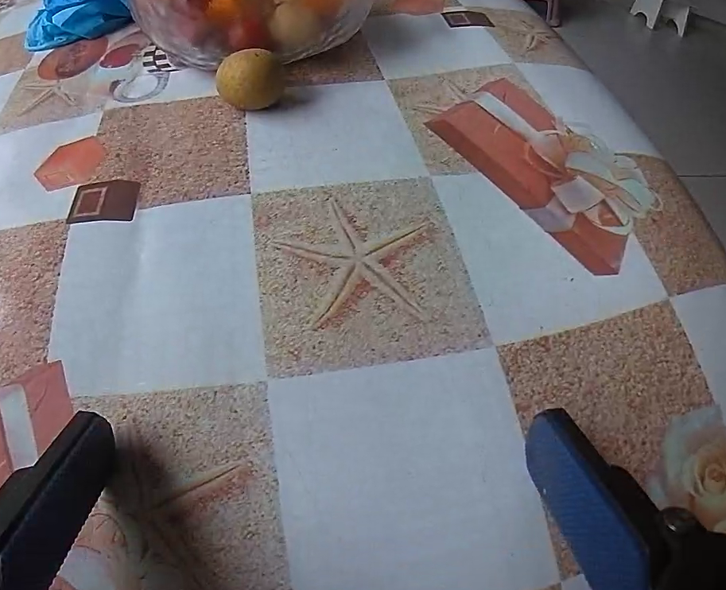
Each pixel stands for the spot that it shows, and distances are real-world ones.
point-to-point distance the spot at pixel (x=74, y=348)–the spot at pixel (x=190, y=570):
70 millimeters
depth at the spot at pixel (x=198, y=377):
120 millimeters
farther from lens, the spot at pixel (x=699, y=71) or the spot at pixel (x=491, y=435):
the spot at pixel (x=699, y=71)
